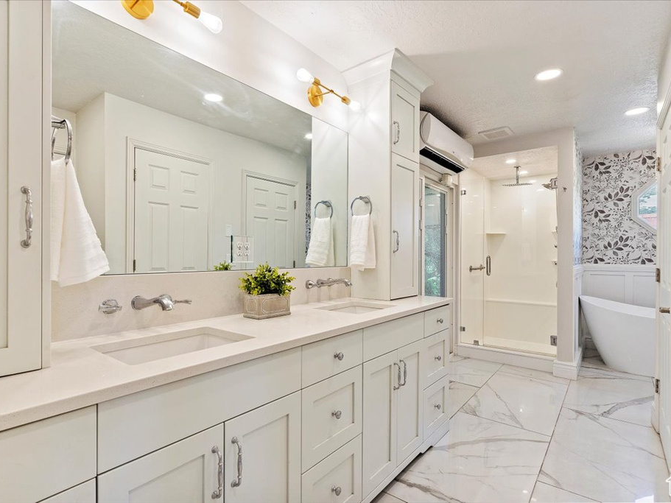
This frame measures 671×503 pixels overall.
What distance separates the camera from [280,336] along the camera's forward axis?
1264 millimetres

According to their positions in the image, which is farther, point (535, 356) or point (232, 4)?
point (535, 356)

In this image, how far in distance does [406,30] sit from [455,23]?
0.26m

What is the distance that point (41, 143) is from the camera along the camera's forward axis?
2.88 ft

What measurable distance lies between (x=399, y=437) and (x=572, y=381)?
8.23 feet

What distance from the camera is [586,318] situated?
392 centimetres

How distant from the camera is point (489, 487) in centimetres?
186

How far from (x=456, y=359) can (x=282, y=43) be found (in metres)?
3.67

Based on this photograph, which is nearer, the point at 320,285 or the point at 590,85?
the point at 320,285

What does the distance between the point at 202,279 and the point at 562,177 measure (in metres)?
3.52

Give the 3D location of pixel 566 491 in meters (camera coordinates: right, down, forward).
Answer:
(1.16, 1.21, 1.85)

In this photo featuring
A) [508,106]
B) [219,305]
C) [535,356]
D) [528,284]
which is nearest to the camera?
[219,305]

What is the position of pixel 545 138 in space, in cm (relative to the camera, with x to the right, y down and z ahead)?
(208, -113, 365)

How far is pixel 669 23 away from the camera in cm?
197

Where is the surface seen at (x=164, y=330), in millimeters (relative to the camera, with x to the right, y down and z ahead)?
(-668, 308, 1369)

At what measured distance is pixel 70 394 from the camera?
729mm

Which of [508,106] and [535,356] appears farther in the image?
[535,356]

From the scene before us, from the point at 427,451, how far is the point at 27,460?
2.07m

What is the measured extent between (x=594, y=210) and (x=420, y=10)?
13.2 ft

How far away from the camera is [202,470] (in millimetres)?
967

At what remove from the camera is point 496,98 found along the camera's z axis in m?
2.87

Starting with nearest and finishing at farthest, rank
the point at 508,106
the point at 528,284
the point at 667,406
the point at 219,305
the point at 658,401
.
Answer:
1. the point at 219,305
2. the point at 667,406
3. the point at 658,401
4. the point at 508,106
5. the point at 528,284

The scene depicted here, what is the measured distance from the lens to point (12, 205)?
0.83 metres
